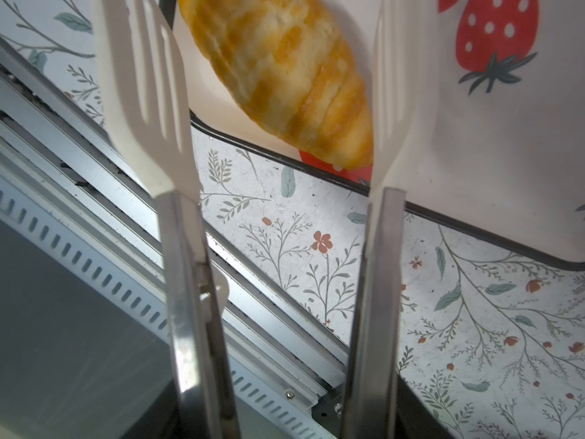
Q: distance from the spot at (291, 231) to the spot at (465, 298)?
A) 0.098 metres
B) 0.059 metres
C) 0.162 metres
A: C
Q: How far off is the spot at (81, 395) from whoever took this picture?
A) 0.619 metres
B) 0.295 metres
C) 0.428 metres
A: B
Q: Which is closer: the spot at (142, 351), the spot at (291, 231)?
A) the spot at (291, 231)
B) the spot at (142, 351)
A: A
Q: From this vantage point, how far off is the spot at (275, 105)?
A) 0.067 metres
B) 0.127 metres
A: B
